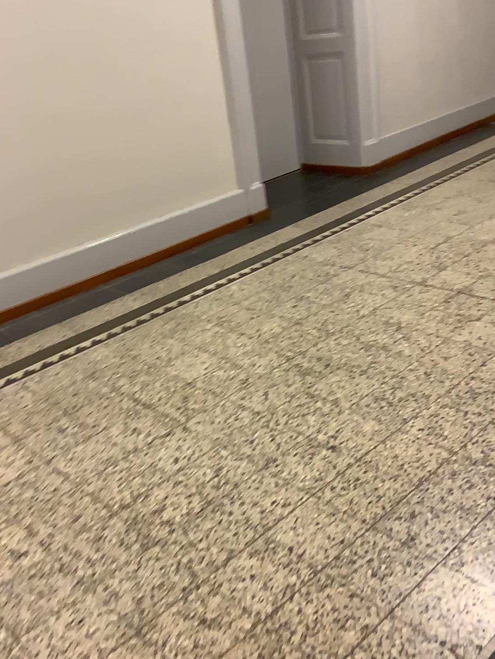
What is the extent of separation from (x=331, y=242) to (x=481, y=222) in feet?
2.74

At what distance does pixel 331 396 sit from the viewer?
2.49 metres

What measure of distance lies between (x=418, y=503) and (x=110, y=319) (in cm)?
185

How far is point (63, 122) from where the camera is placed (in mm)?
3526

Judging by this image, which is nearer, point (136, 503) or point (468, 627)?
point (468, 627)

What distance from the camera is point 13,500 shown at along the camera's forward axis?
217cm

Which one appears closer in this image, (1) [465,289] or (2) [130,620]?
(2) [130,620]

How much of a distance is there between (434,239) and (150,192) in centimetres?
159

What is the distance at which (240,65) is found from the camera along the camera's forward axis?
13.8 ft

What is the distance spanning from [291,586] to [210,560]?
0.75 ft

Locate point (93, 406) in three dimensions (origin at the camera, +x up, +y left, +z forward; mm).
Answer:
(-281, 565, 2626)

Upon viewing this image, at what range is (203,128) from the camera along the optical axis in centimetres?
417

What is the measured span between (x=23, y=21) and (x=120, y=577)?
2615mm

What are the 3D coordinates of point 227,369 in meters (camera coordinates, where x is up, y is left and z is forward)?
(-0.15, 0.08, 2.76)

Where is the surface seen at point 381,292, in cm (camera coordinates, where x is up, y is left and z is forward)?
(17, -61, 322)

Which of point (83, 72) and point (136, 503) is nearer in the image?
point (136, 503)

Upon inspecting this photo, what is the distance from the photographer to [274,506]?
6.54ft

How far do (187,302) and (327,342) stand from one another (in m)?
0.83

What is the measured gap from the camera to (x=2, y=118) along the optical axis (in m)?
3.31

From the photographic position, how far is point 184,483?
2.14 meters

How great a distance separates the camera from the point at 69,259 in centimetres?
371

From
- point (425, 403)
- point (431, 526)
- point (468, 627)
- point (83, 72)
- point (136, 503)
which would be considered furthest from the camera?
point (83, 72)

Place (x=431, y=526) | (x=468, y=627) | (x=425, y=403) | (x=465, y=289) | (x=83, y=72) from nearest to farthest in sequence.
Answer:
(x=468, y=627) < (x=431, y=526) < (x=425, y=403) < (x=465, y=289) < (x=83, y=72)
